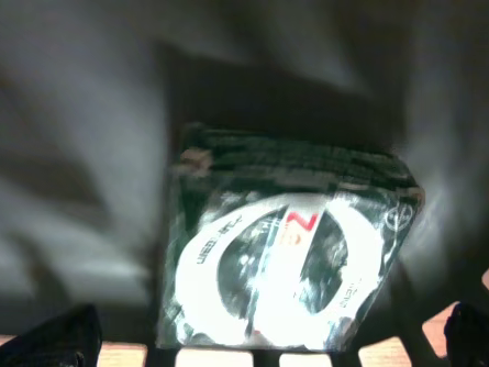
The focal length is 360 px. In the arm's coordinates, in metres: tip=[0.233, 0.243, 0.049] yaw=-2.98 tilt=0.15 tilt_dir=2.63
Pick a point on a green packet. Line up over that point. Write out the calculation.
Green packet: pixel (293, 210)
Spot straight below the gripper: (264, 306)
Error right in the image ≈ 0.007 m
Error up in the image ≈ 0.031 m
Image right, in the arm's axes = (cos(yaw), sin(yaw)) = (cos(-2.98), sin(-2.98)) = (-0.987, -0.161)
Image up, in the arm's axes = (-sin(yaw), cos(yaw)) = (0.161, -0.987)
Move = error right * image right + error up * image up = 0.007 * (-0.987, -0.161) + 0.031 * (0.161, -0.987) = (-0.002, -0.032) m
New position = tip + move = (0.233, 0.243) + (-0.002, -0.032) = (0.231, 0.211) m
Distance to move = sqrt((-0.002)^2 + (-0.032)^2) = 0.032 m
Lined up already (within 0.02 m)? 0.032 >= 0.02, so no
